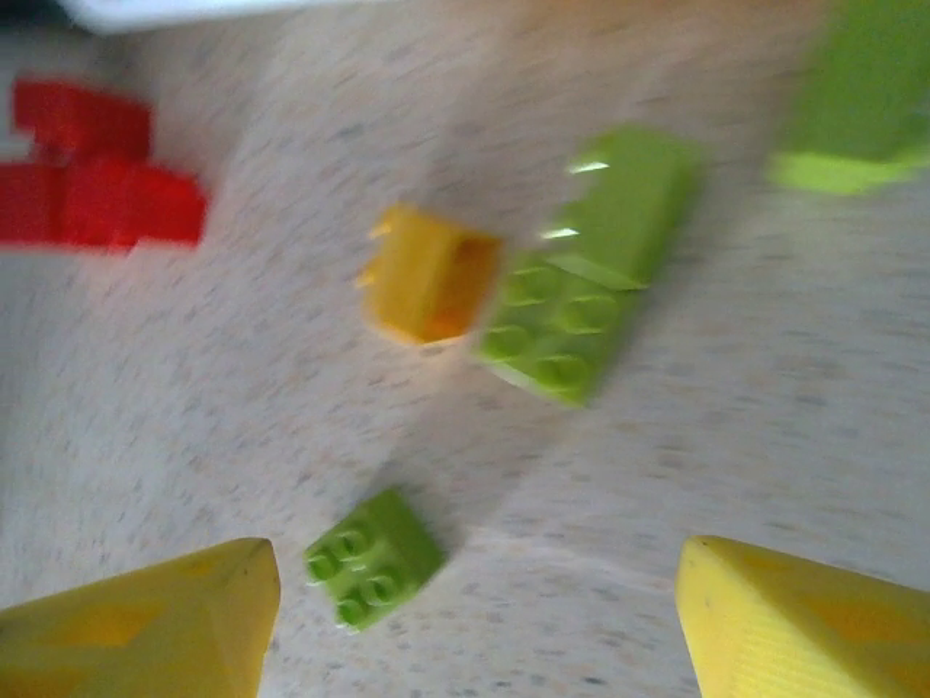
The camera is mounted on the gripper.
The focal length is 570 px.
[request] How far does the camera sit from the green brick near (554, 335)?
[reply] The depth at the green brick near (554, 335) is 0.141 m.
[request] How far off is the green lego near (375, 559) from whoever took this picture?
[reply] The estimated depth of the green lego near (375, 559) from the camera is 0.172 m.
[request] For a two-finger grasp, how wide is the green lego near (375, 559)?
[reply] Edge to edge, the green lego near (375, 559) spans 0.035 m.
